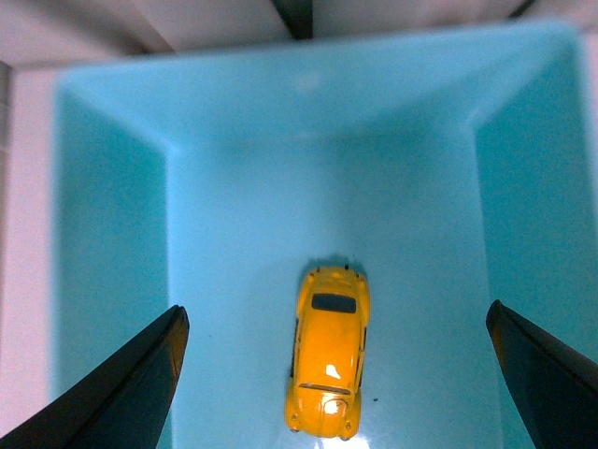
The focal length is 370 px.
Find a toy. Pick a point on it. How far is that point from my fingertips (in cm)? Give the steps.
Where the fingertips would meet: pixel (331, 308), depth ≈ 10.2 cm
Toy: pixel (322, 407), depth ≈ 21.6 cm
Forward = object depth − fingertip depth = 21.6 − 10.2 = 11.4 cm
Right of the fingertips ≈ 0.5 cm
Down from the fingertips ≈ 8.2 cm
Straight-line distance = √(forward² + right² + down²) = √(11.4² + 0.5² + 8.2²) = 14.1 cm
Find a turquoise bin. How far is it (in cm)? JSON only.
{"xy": [422, 161], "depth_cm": 26.2}
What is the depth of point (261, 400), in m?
0.256
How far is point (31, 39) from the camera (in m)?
0.233
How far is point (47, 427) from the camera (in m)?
0.060
